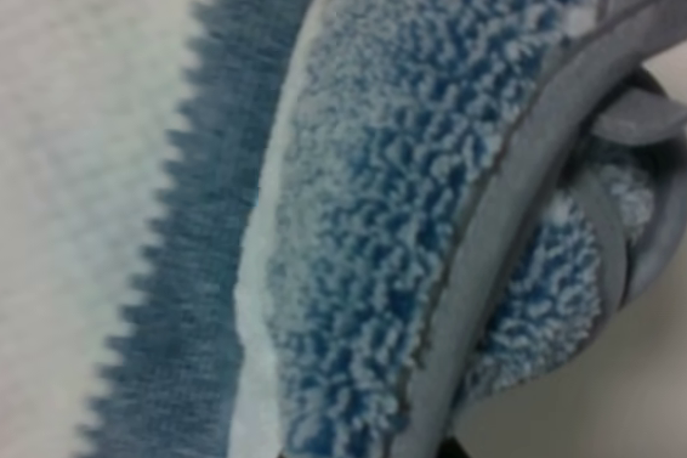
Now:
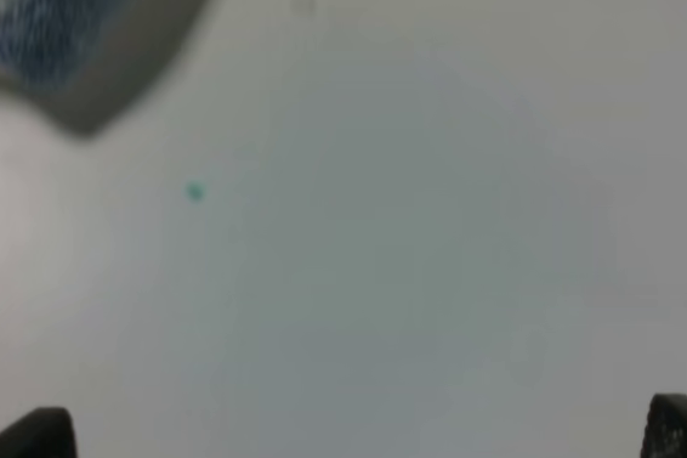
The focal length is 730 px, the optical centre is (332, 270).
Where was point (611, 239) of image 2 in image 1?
out of view
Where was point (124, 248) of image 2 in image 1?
out of view
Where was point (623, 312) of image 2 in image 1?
out of view
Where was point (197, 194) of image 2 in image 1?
out of view
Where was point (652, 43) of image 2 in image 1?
out of view
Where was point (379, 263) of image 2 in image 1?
out of view
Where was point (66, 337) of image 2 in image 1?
out of view
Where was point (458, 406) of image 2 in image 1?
out of view
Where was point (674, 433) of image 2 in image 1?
on the gripper
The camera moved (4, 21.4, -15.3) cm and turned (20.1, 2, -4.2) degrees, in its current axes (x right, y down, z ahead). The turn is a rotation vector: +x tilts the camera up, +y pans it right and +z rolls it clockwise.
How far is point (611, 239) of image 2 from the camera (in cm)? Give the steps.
Same point in image 1: out of view, so can't triangulate
Estimated depth ≈ 34.2 cm
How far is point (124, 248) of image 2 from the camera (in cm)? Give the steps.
Same point in image 1: out of view, so can't triangulate
Estimated depth ≈ 32.9 cm
